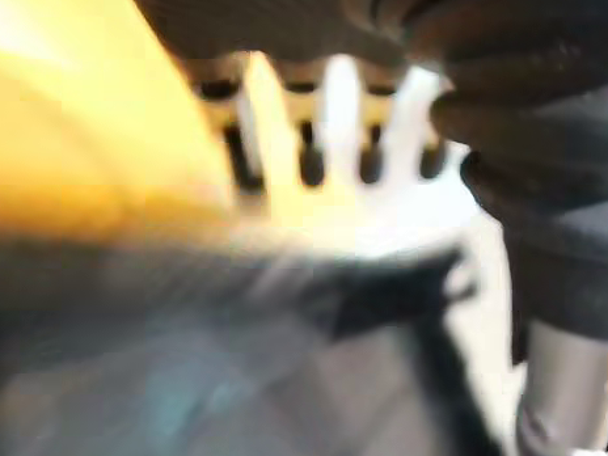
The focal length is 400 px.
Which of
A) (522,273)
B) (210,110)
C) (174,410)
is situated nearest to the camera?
(522,273)

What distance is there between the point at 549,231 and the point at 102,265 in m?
0.190

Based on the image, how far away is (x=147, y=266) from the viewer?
20.6cm

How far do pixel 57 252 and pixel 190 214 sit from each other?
0.069 meters

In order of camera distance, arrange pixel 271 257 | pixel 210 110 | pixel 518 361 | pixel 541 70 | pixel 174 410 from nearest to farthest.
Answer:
1. pixel 541 70
2. pixel 518 361
3. pixel 210 110
4. pixel 174 410
5. pixel 271 257

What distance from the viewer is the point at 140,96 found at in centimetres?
25.1

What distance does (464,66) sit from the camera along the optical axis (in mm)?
61

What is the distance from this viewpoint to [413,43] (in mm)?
67

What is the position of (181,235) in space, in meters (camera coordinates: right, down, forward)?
(-0.068, 0.005, 0.224)

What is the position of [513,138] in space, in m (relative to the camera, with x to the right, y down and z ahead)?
(0.032, -0.014, 0.061)

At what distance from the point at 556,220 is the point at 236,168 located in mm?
123

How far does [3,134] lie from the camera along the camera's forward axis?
0.647 ft

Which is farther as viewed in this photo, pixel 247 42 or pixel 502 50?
pixel 247 42

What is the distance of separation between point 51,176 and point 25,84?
53mm

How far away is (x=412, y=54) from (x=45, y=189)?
0.622 feet

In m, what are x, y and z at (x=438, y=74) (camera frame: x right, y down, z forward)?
(0.023, -0.026, 0.069)

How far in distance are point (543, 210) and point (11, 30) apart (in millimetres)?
266

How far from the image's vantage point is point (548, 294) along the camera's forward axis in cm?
8.0

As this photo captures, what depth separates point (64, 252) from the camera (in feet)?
0.619

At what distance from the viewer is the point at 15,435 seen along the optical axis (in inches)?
5.87

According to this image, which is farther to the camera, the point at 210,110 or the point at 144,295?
the point at 144,295

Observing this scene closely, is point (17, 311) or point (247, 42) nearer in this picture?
point (247, 42)

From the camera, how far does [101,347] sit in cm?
17.9
